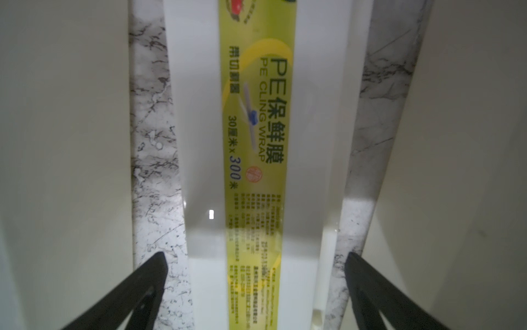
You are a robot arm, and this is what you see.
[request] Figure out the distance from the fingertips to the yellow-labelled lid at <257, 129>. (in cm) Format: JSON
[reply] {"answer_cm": 7}
